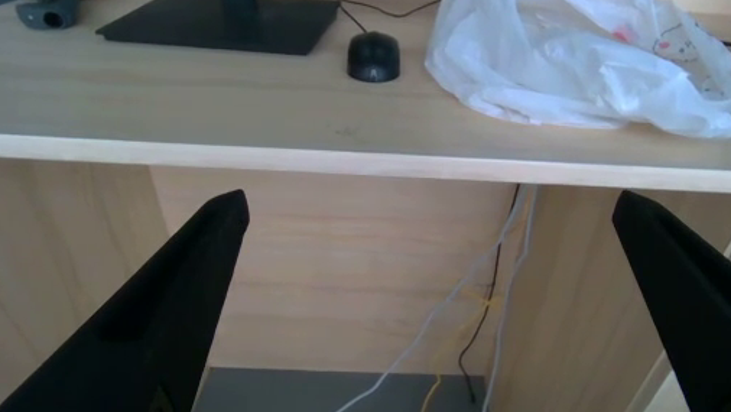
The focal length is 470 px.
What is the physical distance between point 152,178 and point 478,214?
596mm

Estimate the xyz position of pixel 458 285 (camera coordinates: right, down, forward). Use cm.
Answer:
(19.1, 16.9, 95.8)

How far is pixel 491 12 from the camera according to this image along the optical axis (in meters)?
0.396

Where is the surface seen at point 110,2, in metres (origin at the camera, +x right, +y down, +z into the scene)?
(-0.316, -0.251, 0.599)

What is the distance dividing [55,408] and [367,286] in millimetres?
927

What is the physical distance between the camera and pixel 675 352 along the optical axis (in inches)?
3.69

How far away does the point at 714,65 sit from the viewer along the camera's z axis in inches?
15.69

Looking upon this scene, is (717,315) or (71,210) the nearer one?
(717,315)

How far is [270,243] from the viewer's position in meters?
0.924

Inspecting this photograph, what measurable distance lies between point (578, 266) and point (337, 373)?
0.681 m

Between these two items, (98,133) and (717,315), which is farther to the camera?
(98,133)

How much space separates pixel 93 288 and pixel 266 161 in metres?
0.545

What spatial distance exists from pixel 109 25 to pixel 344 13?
26.3cm

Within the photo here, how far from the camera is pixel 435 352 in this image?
1.083 meters

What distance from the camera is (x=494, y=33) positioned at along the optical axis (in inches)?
15.38

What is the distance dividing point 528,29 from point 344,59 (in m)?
0.182

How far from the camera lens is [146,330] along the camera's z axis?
8.2cm

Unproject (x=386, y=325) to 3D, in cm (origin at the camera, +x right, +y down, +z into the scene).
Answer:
(4.3, 27.5, 104.4)

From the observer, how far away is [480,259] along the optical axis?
912 mm

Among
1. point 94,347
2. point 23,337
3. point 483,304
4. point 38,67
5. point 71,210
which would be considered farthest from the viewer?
point 483,304

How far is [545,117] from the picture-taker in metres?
0.356

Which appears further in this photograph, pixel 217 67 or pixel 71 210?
pixel 71 210

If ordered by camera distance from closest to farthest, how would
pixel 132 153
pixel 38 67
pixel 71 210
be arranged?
pixel 132 153 < pixel 38 67 < pixel 71 210
